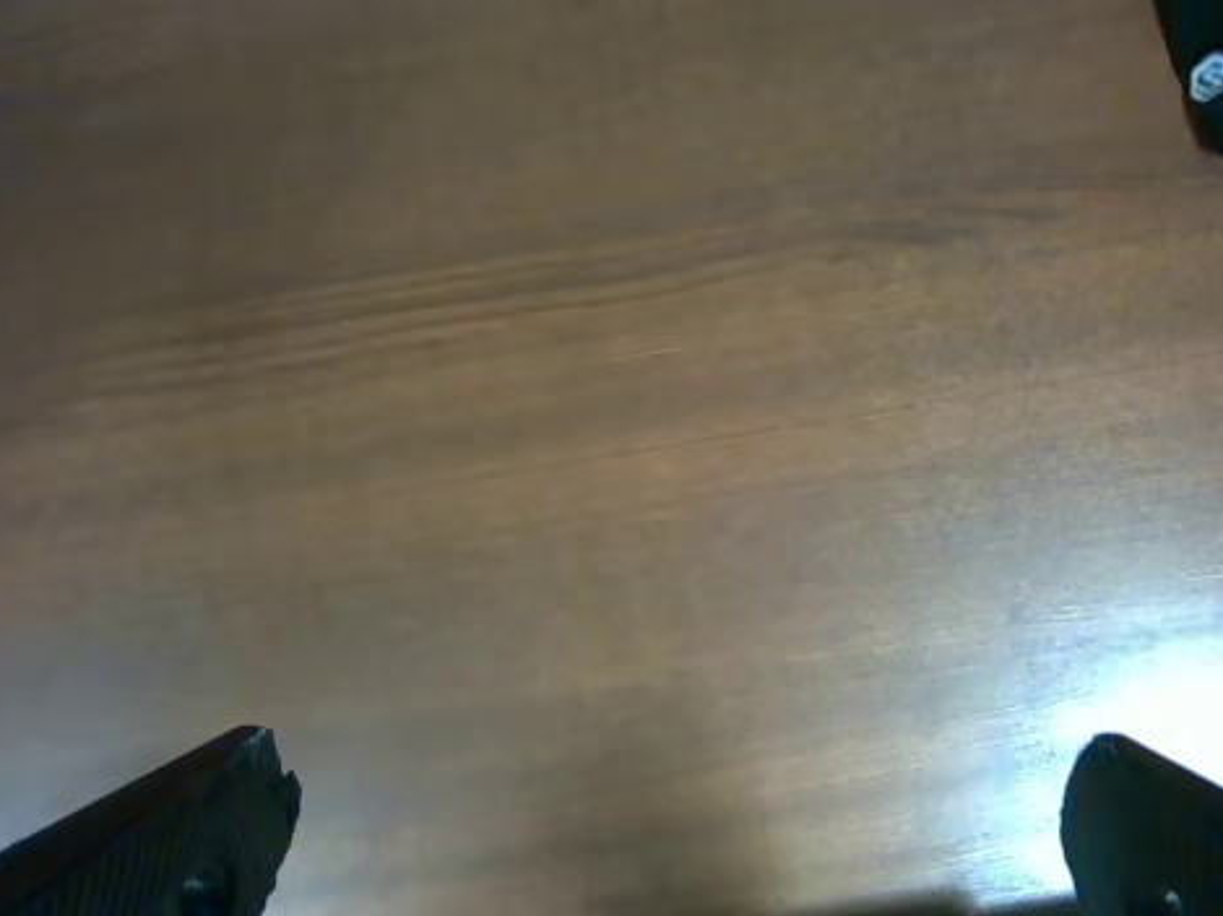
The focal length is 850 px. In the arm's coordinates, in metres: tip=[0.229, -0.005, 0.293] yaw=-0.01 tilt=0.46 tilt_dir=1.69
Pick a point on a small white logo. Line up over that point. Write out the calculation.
Small white logo: pixel (1213, 76)
Spot straight below the gripper: (716, 556)
Gap right in the picture ≈ 0.219 m
Gap up in the picture ≈ 0.217 m
Picture right, in the arm's axes = (cos(yaw), sin(yaw)) = (cos(-0.01), sin(-0.01)) = (1.000, -0.010)
Picture up, in the arm's axes = (-sin(yaw), cos(yaw)) = (0.010, 1.000)
Move = gap right × picture right + gap up × picture up = 0.219 × (1.000, -0.010) + 0.217 × (0.010, 1.000) = (0.221, 0.215) m
New position = tip + move = (0.229, -0.005) + (0.221, 0.215) = (0.450, 0.210) m
Length of the move = √(0.221² + 0.215²) = 0.308 m
Lined up before moving (within 0.02 m)? 0.308 ≥ 0.02, so no
